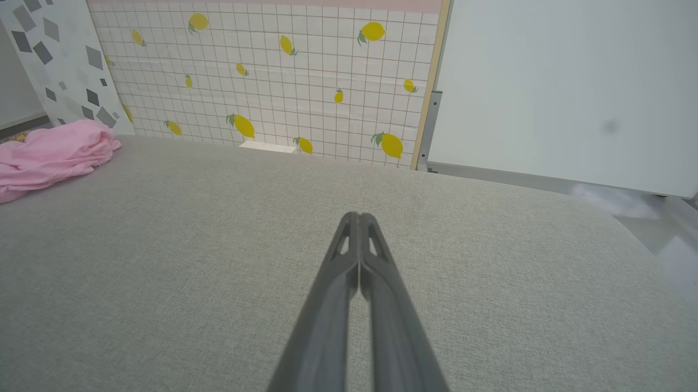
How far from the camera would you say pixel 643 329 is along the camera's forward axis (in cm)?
25.0

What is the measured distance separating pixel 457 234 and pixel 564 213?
0.211 m

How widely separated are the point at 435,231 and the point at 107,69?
1426mm

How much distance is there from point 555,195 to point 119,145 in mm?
802

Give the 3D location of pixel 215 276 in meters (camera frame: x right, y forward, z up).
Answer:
(-0.136, 0.273, -0.084)

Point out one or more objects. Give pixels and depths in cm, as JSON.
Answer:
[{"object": "white wall", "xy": [556, 86], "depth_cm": 87.8}]

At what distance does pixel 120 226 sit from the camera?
1.063ft

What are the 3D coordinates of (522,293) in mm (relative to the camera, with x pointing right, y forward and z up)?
(177, 275, -102)

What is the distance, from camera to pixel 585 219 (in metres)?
0.406

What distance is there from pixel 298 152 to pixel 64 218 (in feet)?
2.585

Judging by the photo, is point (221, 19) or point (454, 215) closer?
point (454, 215)

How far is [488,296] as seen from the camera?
26.9 cm

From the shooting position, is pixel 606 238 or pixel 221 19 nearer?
pixel 606 238

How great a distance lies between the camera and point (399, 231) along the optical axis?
34.0 centimetres

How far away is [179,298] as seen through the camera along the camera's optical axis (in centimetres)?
25.3

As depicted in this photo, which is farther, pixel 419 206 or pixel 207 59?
pixel 207 59

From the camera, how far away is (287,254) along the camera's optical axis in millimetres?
300

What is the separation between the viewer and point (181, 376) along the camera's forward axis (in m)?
0.207
